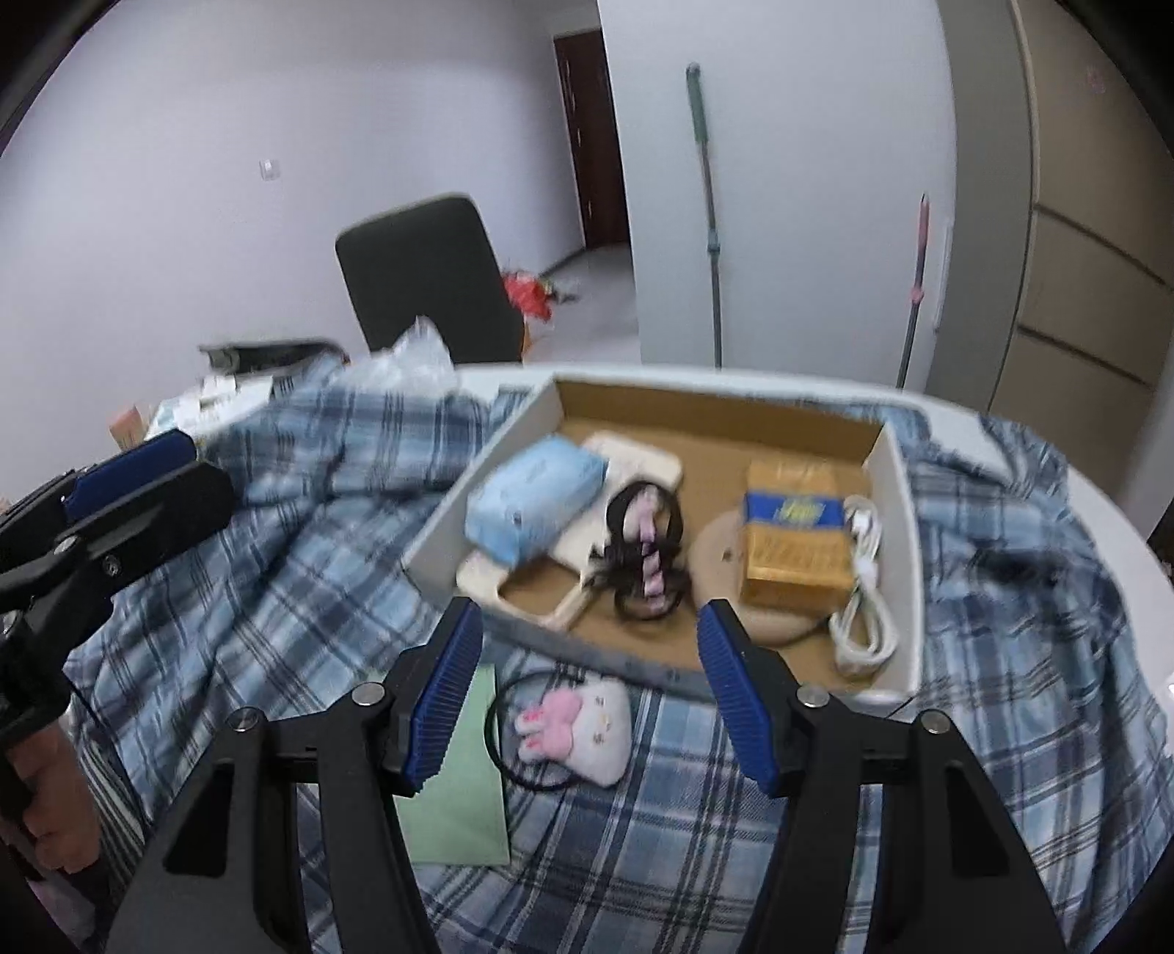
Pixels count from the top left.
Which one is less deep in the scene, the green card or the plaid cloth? green card
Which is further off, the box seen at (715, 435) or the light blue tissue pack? box
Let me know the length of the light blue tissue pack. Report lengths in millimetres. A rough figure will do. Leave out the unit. 79
